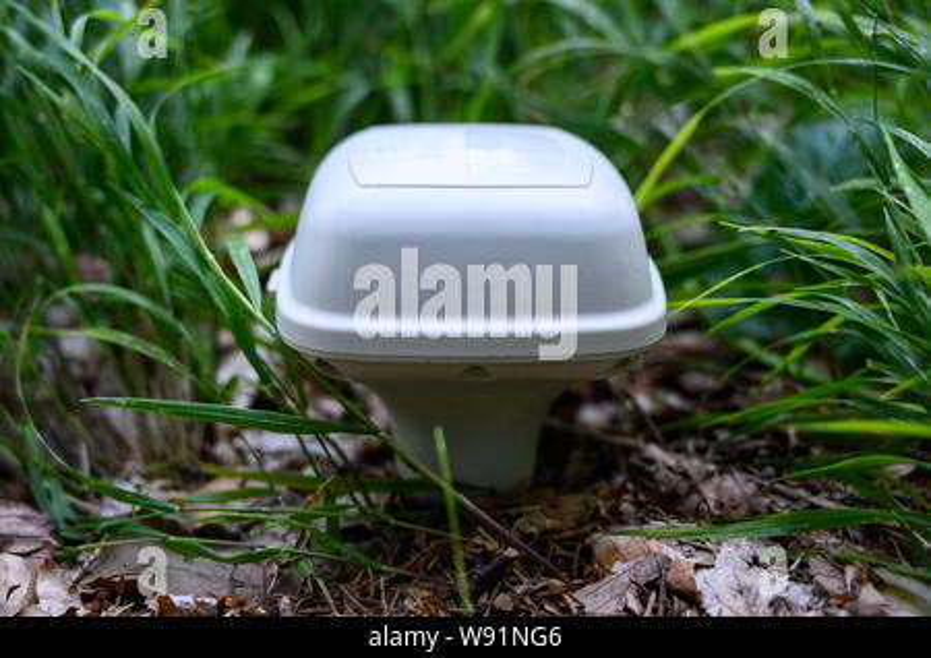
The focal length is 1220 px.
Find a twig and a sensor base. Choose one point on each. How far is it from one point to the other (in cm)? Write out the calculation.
Twig: pixel (644, 416), depth: about 76.8 cm
Sensor base: pixel (470, 427), depth: about 68.3 cm
Difference across the image: about 11.0 cm
Depth difference = 76.8 - 68.3 = 8.5 cm
Total distance = sqrt(difference across the image^2 + depth difference^2) = sqrt(11.0^2 + 8.5^2) = 13.9 cm
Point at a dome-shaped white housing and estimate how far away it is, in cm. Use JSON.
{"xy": [468, 274], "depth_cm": 60.6}
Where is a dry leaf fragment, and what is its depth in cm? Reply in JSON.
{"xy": [619, 584], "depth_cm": 62.7}
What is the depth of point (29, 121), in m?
0.781
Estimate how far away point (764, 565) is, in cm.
62.8
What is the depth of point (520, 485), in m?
0.716
